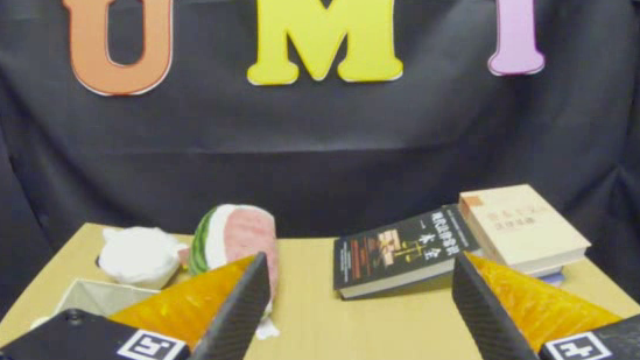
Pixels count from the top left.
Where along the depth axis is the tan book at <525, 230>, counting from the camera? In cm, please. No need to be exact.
60 cm
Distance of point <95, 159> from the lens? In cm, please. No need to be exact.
88 cm
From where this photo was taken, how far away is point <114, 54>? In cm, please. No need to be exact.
78 cm
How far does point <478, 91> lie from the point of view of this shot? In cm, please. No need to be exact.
82 cm
